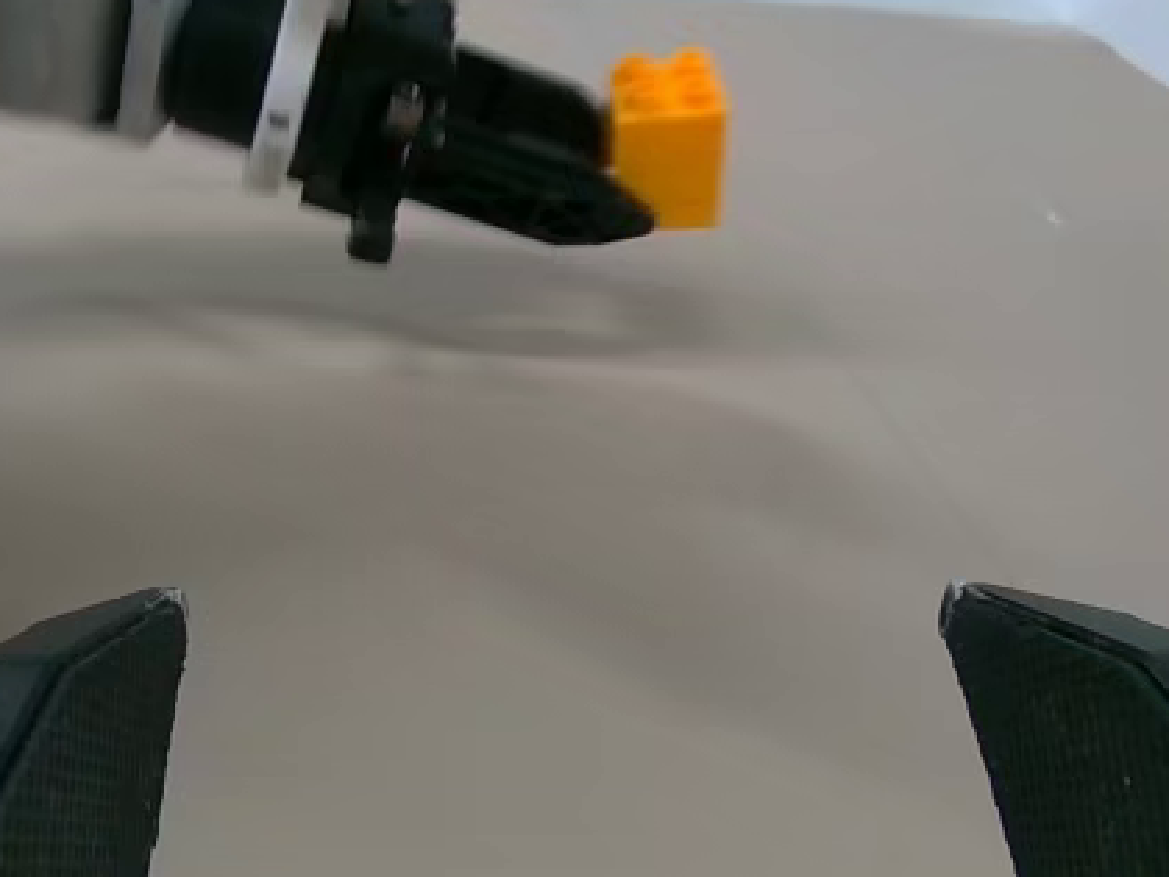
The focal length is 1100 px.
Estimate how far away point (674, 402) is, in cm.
34.5
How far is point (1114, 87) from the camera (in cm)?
66.8
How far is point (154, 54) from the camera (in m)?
0.290
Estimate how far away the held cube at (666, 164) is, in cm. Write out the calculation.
Actual span ~ 5.4 cm
Opposite edges: (666, 57), (666, 229)
Apparent span = 229 - 57 = 172 px
Depth = focal length * actual span / apparent span = 1100 * 5.4 / 172 = 34.5 cm
